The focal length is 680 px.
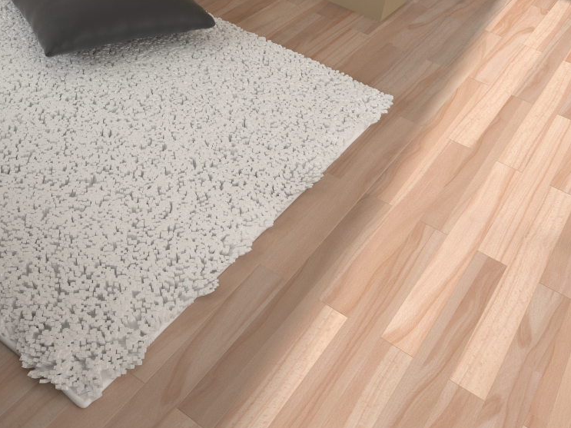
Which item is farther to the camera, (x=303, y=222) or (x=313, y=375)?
(x=303, y=222)

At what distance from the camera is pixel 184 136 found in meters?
1.99

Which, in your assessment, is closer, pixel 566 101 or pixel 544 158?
pixel 544 158

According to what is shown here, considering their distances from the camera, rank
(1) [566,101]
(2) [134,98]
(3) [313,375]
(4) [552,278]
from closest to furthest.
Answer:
(3) [313,375], (4) [552,278], (2) [134,98], (1) [566,101]

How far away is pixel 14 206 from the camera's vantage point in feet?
5.63

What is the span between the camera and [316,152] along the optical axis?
6.64ft

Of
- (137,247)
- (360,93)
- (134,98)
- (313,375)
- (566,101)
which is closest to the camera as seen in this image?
(313,375)

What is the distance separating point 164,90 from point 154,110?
11cm

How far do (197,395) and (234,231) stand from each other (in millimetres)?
441

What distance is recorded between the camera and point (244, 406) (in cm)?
146

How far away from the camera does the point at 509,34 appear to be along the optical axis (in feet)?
9.15

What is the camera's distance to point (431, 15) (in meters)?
2.83

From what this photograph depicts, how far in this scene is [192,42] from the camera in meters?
2.37

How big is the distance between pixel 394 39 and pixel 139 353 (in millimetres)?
1683

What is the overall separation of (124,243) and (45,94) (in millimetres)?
679

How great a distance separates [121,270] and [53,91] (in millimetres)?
758

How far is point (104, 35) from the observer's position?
6.98ft

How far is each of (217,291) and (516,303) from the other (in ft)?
2.45

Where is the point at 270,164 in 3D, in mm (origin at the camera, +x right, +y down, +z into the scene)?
(-44, -144, 1953)

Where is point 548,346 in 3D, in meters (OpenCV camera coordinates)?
(0.62, 0.31, 1.67)

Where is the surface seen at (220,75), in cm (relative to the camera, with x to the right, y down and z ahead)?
(-22, -47, 225)

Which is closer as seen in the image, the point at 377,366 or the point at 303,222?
the point at 377,366

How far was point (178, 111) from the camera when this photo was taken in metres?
2.08
